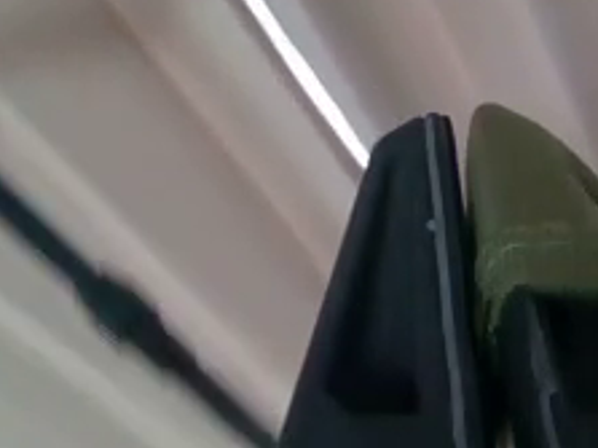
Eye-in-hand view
Which is nearer in depth, pixel column 33, row 170 or pixel column 12, row 374?
Closer: pixel column 33, row 170
In this picture, how far from the camera is pixel column 148, row 403? Round it.
The depth is 44in.
Please tell me the depth of pixel column 162, row 122 as seen from the camera. Round it.
31in or so.
